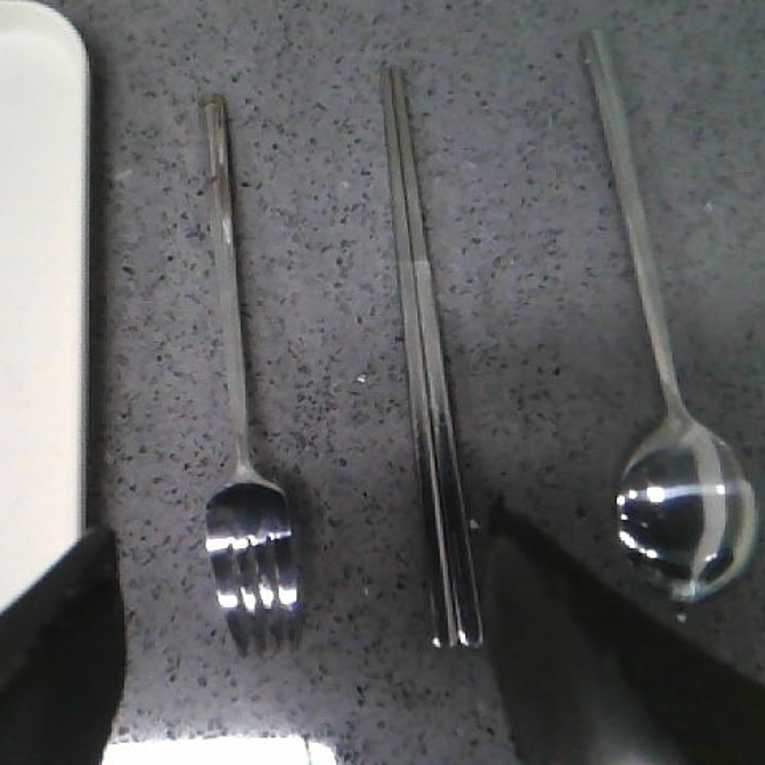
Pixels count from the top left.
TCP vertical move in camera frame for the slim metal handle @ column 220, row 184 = up
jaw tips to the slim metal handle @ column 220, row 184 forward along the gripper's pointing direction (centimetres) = 17
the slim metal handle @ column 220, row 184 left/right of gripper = left
